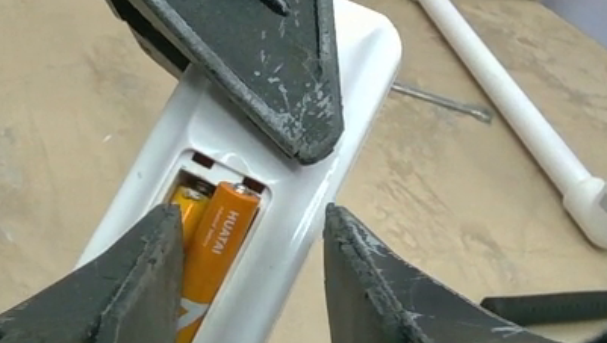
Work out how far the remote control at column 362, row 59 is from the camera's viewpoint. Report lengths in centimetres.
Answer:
16.3 cm
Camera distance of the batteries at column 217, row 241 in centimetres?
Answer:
15.0 cm
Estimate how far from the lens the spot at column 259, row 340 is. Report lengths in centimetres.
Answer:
15.4 cm
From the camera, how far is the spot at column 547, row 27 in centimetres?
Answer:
73.7 cm
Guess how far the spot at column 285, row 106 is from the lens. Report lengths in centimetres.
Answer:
14.8 cm
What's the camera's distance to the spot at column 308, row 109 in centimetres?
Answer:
14.8 cm
